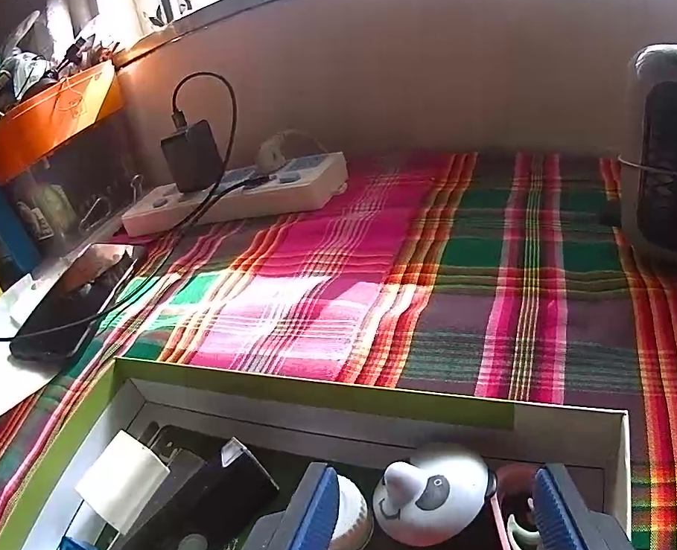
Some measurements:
**How much extra depth does pixel (578, 78) have over pixel (418, 488)?**
21.9 centimetres.

**What's the distance from my viewpoint to pixel (245, 22)?**
46.5 centimetres.

**please estimate depth for pixel (435, 165)**
41.8 centimetres.

**Please tell me the depth of pixel (513, 481) as seen from the camera.**
13.0 centimetres.

